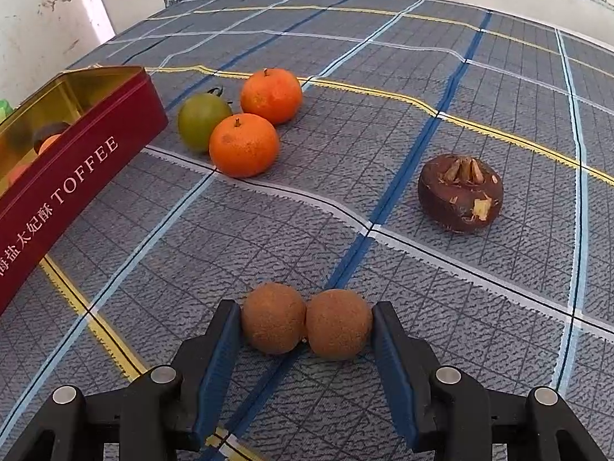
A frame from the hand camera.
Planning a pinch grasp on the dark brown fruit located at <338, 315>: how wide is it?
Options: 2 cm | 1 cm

2 cm

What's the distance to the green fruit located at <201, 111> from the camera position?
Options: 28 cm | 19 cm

19 cm

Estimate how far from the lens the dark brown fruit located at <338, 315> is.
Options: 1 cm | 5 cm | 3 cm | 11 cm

11 cm

